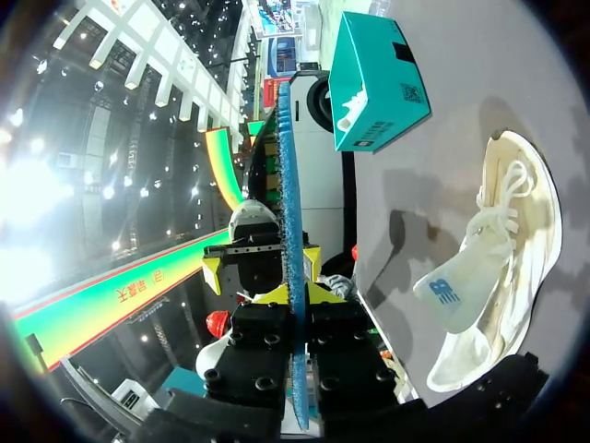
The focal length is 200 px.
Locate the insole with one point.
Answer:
(293,212)

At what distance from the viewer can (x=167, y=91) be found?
408.1 cm

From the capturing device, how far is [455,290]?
0.101 metres

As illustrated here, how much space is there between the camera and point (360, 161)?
808 millimetres

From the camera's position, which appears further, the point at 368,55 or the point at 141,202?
the point at 141,202

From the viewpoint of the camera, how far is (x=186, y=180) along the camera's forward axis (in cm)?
565.8

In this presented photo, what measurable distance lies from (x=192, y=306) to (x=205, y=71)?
873.5cm

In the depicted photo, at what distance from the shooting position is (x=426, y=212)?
348mm

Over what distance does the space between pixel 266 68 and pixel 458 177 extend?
7852mm

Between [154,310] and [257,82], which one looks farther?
[257,82]

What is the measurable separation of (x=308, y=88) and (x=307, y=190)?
156.8 cm

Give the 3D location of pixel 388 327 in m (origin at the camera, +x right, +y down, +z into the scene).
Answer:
(0.287, 0.368, 0.500)

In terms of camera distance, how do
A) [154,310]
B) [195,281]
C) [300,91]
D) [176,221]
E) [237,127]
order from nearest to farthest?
1. [300,91]
2. [154,310]
3. [176,221]
4. [195,281]
5. [237,127]

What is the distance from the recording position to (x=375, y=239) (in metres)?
0.674

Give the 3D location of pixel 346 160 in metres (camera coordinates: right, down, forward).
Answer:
(0.654, -0.725, 2.606)

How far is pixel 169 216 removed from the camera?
4999mm

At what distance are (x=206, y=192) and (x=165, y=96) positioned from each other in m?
3.770

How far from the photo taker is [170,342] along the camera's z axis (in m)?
4.066
